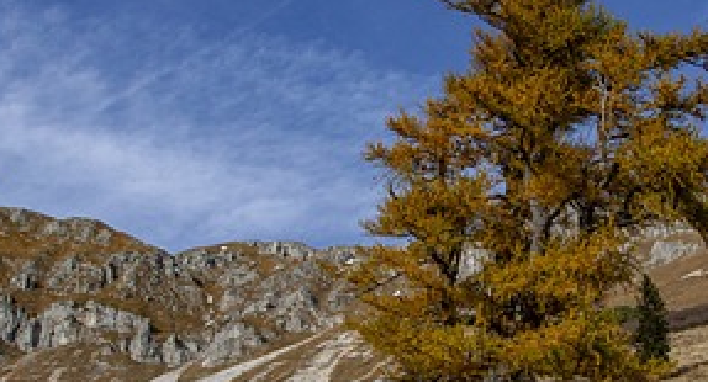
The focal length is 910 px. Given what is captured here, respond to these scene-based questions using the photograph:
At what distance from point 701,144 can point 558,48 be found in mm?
4311

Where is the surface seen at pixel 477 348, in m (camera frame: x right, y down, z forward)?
(2.60, 3.31, 18.81)

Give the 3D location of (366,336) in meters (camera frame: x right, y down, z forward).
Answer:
(0.30, 3.25, 20.19)

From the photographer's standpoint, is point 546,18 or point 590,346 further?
point 546,18

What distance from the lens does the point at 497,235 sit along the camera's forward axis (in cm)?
2141

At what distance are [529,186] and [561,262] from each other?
257 cm

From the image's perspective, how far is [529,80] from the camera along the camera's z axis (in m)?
20.9

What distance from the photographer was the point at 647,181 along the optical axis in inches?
814

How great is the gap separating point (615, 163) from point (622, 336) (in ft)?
13.9

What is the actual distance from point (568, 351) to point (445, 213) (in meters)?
4.51

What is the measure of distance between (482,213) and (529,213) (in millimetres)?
1414

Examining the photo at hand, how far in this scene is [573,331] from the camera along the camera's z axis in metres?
17.8

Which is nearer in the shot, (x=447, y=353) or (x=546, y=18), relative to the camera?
(x=447, y=353)

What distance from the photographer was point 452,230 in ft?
68.7

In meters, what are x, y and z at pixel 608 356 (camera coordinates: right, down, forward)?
(5.36, 3.48, 18.69)

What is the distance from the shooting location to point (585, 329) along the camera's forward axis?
59.7ft

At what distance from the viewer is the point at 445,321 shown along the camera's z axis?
20741mm

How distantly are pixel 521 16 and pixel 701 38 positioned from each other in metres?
4.36

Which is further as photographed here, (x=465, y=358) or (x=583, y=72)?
(x=583, y=72)

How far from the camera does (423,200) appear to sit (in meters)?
20.7

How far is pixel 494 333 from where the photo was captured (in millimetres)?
19960
